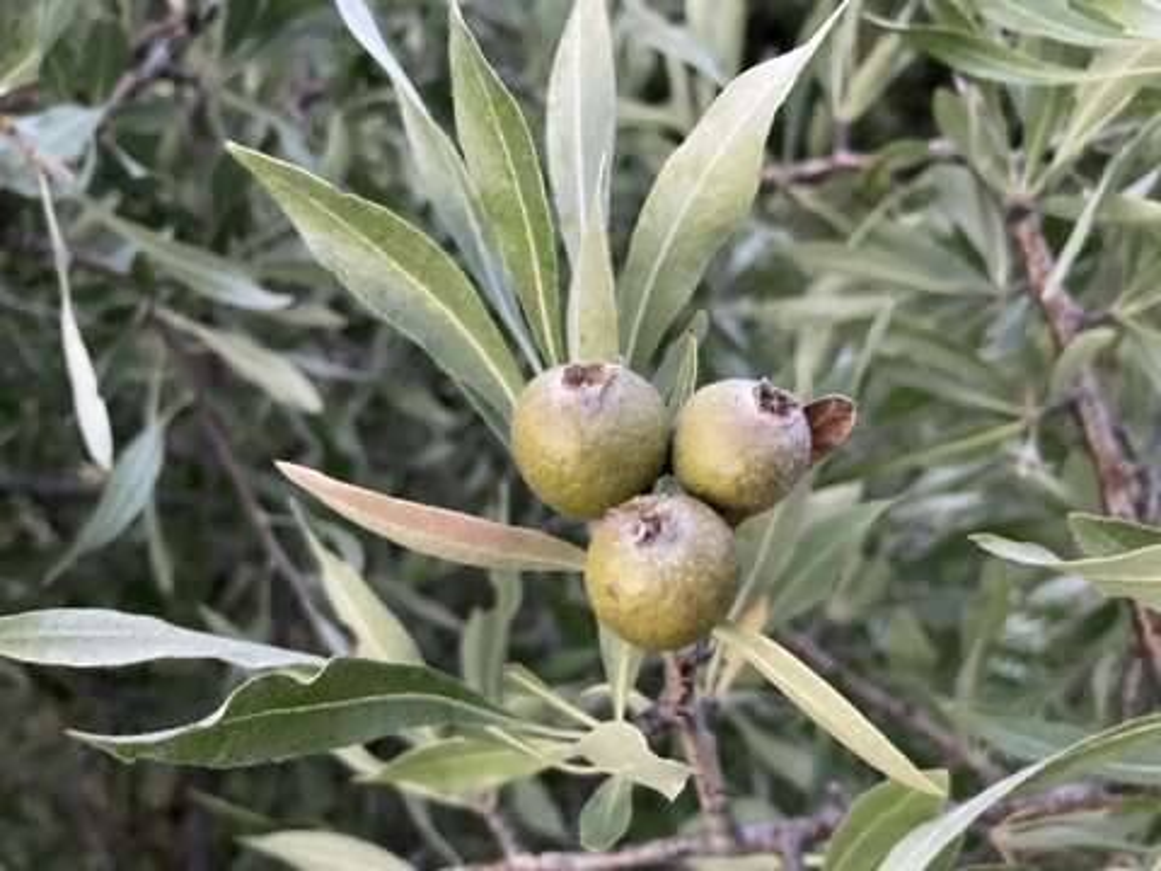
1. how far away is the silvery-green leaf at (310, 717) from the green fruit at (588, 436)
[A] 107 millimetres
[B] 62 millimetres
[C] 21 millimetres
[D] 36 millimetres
B
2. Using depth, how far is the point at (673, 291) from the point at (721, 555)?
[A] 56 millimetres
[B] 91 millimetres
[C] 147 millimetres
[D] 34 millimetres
A
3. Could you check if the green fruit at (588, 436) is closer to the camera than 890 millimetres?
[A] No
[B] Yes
B
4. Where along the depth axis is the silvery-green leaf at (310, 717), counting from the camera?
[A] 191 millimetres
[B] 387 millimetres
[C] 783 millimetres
B
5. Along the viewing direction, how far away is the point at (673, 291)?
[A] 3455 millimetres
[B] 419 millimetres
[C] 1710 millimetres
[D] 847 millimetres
B
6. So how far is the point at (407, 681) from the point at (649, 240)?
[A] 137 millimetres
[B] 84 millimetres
B
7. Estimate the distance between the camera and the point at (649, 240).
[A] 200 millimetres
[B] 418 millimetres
B
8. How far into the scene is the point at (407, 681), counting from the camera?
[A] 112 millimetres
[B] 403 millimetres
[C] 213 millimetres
B
